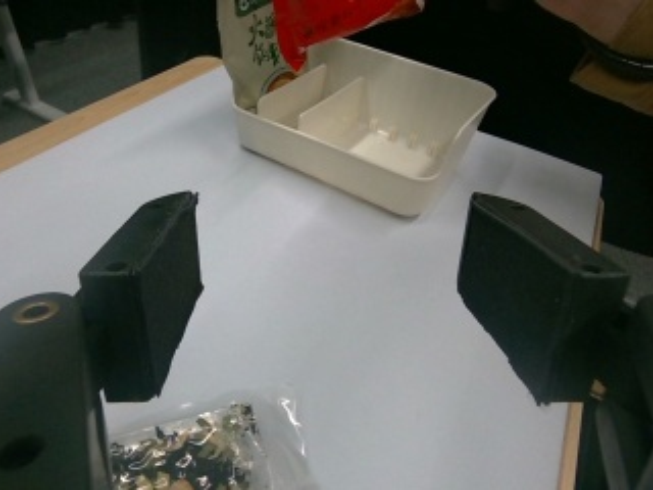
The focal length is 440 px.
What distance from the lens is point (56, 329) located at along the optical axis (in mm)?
62

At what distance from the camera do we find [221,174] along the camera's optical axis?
17.25 inches

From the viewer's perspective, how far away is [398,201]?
1.330 feet

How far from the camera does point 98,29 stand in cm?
230.3

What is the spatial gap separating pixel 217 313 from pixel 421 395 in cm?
15.1

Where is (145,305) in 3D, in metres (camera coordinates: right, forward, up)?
(-0.029, 0.070, -0.010)

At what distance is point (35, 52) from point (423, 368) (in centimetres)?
247.6

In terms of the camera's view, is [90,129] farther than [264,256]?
Yes

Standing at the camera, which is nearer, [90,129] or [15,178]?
[15,178]

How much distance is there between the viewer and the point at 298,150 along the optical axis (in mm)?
426

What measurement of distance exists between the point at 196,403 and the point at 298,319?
0.303 ft

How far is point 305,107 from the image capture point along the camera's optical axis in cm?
50.5

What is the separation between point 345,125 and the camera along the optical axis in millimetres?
508

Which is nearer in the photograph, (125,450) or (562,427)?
(125,450)

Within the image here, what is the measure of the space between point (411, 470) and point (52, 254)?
0.30 meters

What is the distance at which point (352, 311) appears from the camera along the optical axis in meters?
0.34

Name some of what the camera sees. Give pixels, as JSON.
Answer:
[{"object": "clear packet", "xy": [196, 454]}]

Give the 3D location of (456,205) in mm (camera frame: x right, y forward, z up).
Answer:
(128, 449, 40)
